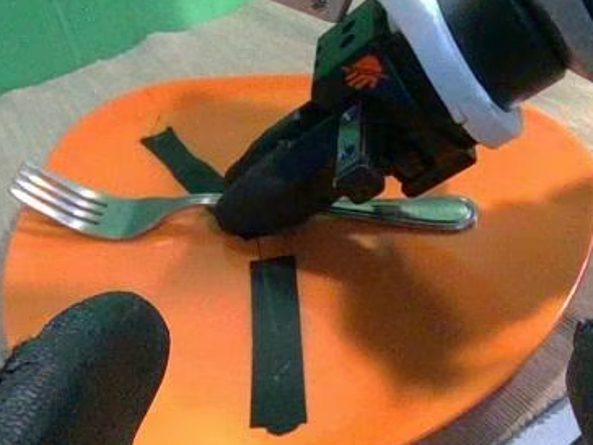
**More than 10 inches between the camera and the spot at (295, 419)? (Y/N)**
N

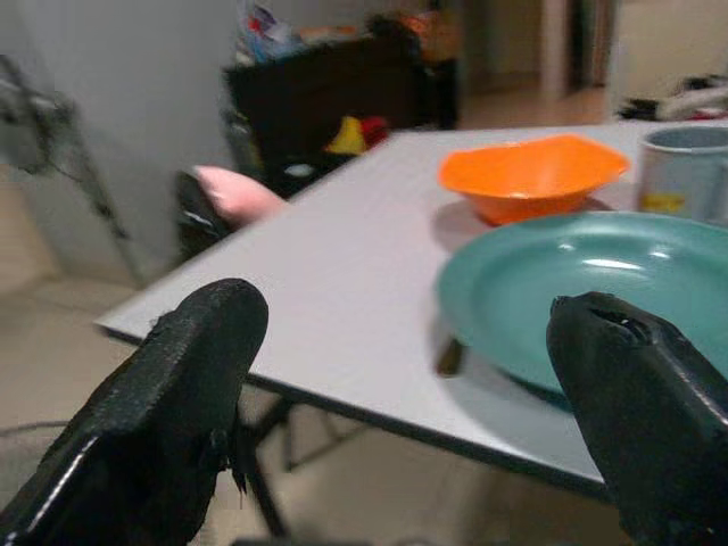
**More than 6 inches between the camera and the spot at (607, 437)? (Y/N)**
N

